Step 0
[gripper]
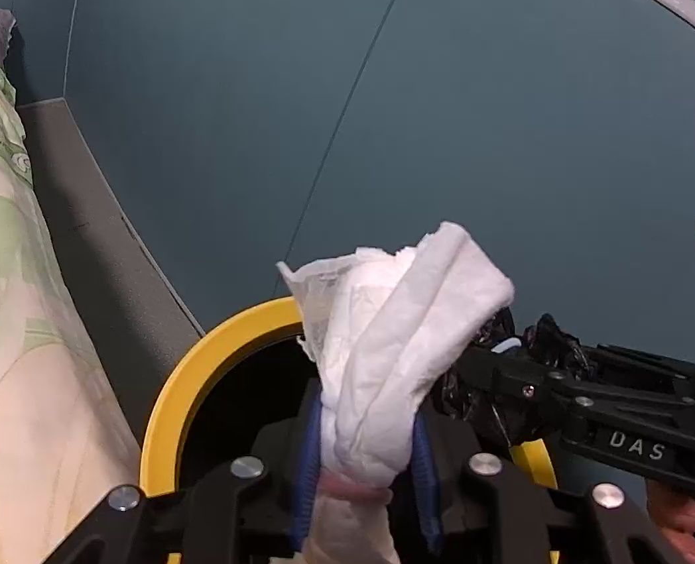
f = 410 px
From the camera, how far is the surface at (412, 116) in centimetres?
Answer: ~38.2 cm
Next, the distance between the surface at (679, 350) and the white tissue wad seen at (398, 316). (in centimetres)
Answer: ~33.2 cm
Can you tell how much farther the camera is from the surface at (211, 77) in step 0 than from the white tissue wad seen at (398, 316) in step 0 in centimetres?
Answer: ~46.6 cm
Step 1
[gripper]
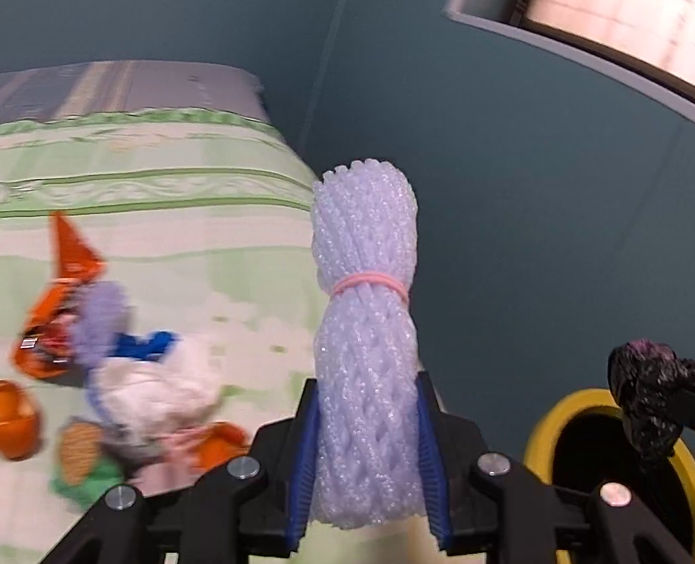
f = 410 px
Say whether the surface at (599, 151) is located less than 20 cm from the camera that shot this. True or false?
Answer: false
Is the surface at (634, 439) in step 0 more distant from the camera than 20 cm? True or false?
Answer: false
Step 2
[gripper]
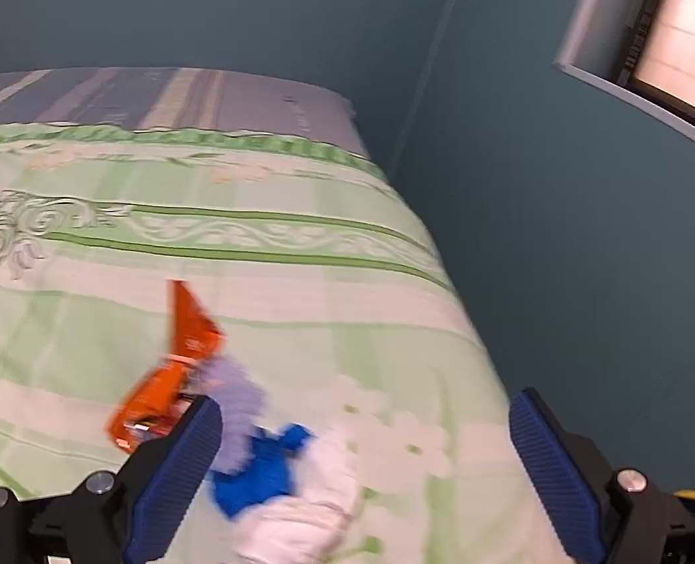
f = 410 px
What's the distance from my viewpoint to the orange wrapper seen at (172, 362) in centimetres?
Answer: ~27.4 cm
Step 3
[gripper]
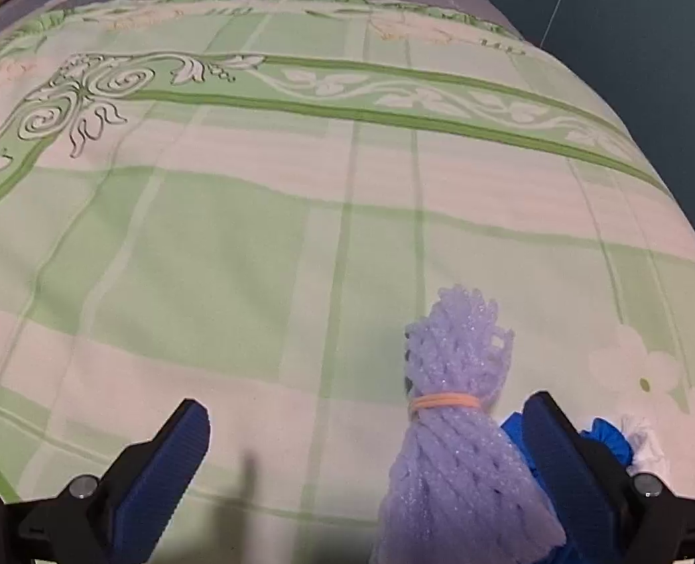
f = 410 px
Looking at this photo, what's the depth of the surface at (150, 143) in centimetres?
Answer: ~24.9 cm
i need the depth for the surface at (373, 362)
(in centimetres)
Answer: ~17.7 cm
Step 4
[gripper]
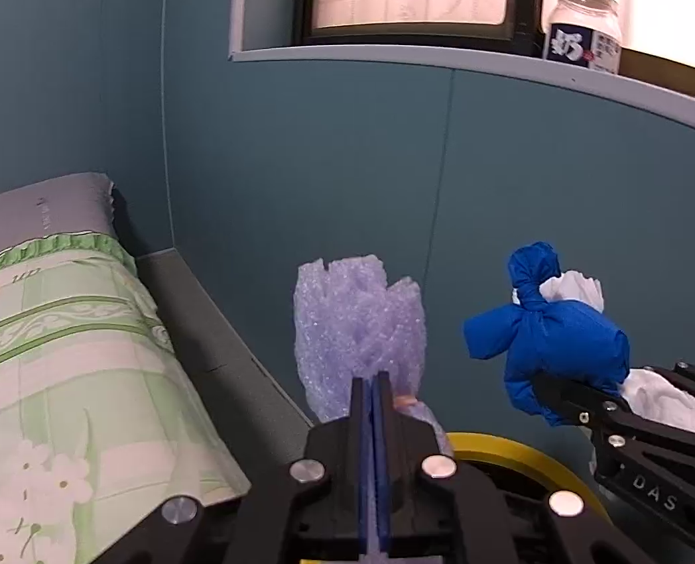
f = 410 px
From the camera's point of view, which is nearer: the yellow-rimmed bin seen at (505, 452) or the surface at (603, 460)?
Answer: the surface at (603, 460)
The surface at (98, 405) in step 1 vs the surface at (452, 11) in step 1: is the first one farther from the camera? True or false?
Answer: false
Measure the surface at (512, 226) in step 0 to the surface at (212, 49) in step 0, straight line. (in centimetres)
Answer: ~52.6 cm
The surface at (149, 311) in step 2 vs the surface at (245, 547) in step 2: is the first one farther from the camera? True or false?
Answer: true
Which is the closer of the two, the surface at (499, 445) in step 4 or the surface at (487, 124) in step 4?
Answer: the surface at (499, 445) in step 4
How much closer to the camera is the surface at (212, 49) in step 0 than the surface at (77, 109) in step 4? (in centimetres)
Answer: 68.9 cm
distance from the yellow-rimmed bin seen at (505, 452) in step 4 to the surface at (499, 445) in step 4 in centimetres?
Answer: ~0.9 cm
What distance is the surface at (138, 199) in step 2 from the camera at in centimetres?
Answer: ~50.9 cm
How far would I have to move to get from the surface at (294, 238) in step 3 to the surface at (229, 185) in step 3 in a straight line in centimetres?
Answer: ~5.8 cm
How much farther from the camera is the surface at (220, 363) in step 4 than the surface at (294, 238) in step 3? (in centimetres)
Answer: 97.2 cm
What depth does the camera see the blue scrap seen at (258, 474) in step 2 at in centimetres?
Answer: ~24.3 cm
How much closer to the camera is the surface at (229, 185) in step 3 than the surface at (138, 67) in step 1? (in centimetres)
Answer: 93.2 cm
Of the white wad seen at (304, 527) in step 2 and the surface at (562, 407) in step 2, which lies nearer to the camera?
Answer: the white wad seen at (304, 527) in step 2
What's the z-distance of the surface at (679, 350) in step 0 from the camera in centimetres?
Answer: ~27.1 cm
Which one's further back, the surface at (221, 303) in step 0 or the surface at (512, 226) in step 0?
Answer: the surface at (221, 303) in step 0
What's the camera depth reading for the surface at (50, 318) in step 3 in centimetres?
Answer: ~16.6 cm
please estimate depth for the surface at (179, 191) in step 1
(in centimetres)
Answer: ~49.9 cm
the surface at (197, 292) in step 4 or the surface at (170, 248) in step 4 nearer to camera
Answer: the surface at (197, 292) in step 4
